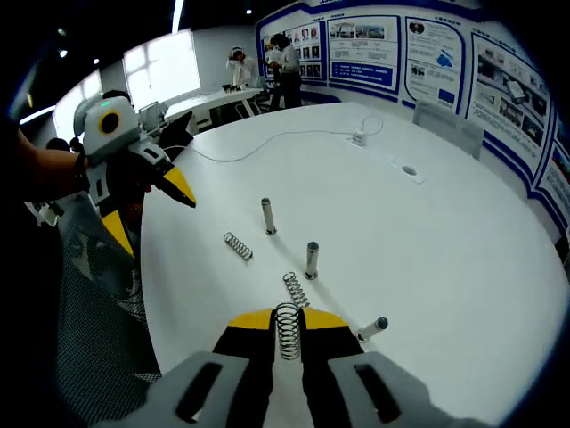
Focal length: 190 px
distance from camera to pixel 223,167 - 431 mm
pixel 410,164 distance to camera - 411 mm
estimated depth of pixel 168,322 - 178 mm
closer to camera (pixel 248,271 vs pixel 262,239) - pixel 248,271
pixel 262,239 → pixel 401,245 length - 207 mm
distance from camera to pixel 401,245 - 242 mm
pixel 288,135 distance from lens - 551 mm
